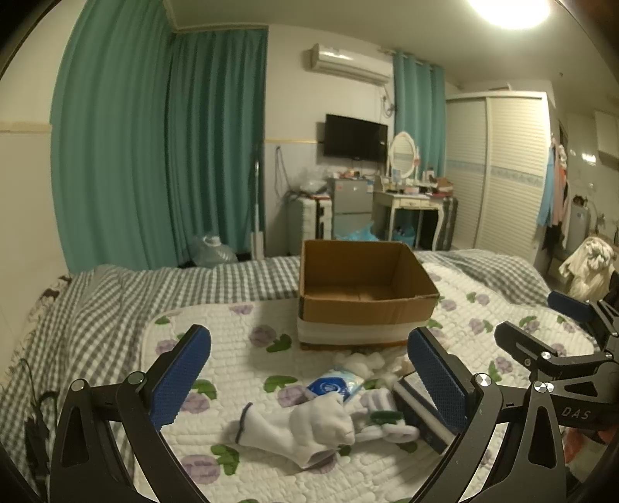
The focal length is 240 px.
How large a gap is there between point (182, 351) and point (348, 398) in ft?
0.875

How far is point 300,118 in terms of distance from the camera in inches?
77.04

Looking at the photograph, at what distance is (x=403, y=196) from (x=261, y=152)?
4.554ft

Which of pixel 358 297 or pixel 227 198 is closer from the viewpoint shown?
pixel 358 297

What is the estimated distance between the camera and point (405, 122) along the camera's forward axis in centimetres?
220.6

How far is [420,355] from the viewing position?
0.091 m

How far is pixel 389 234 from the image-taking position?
222.6 centimetres

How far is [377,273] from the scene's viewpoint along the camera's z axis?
0.507m

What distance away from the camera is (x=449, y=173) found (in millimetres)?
2505

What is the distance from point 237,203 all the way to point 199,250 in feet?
2.486

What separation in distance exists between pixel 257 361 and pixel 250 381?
4.0cm

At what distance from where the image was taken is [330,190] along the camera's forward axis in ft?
6.396

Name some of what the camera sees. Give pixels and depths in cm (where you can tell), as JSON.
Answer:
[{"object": "bed stand teal curtains", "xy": [162, 154], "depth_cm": 161.1}, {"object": "white sock", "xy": [302, 430], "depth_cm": 19.8}, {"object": "large tissue-paper pack", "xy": [335, 385], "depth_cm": 28.6}, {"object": "empty cardboard box", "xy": [363, 293], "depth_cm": 49.6}, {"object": "grey checked cover", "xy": [96, 309]}]

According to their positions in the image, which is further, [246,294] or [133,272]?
[133,272]

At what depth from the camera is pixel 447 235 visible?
2436mm

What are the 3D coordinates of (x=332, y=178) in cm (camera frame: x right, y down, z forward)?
(21.5, -69.0, 192.9)

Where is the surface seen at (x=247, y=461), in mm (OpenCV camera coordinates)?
(-65, 221, 188)

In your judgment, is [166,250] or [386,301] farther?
[166,250]
